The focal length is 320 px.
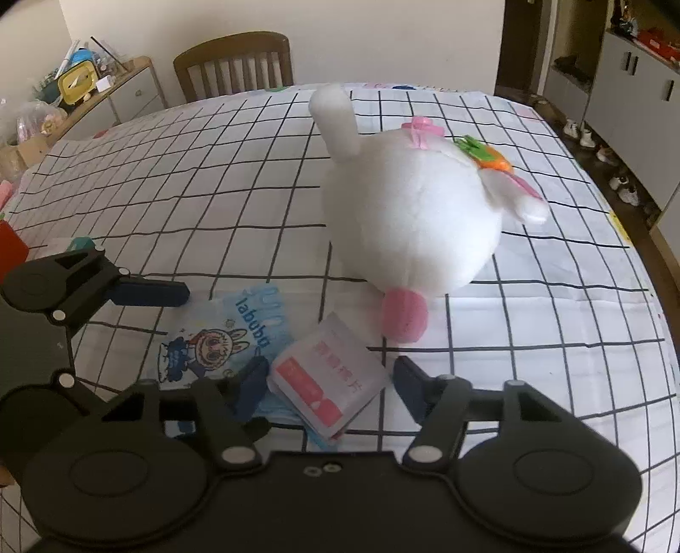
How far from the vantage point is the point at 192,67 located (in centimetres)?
83.0

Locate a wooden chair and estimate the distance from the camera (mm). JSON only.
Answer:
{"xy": [234, 60], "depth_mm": 821}

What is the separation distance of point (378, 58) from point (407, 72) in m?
0.119

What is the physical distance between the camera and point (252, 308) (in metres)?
0.187

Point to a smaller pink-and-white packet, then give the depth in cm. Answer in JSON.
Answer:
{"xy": [327, 383], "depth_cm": 15.0}

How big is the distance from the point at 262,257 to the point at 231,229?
43 millimetres

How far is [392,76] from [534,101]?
6.097 ft

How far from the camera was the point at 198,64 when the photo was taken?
2.652 feet

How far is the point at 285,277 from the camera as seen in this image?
206 mm

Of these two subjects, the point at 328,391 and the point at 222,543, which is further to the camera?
the point at 328,391

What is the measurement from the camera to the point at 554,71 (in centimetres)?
163.6

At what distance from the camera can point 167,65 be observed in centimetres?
84.0

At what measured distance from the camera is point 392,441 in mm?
143

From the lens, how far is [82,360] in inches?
7.08

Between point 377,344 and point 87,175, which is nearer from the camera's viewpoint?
point 377,344

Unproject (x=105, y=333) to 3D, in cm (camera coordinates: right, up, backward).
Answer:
(-17.3, -3.2, -19.2)

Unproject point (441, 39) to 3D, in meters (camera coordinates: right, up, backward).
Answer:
(0.365, 0.859, -0.783)

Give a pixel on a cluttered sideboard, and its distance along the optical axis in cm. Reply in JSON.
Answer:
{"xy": [110, 93], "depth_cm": 65.2}

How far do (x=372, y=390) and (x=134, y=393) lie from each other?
11.1cm

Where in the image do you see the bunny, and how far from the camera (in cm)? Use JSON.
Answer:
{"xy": [408, 213], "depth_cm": 13.6}

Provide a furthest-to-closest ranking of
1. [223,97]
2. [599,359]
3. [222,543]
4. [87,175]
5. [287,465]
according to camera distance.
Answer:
1. [223,97]
2. [87,175]
3. [599,359]
4. [287,465]
5. [222,543]

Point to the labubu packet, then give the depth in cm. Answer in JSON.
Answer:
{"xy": [221, 336], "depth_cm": 17.8}
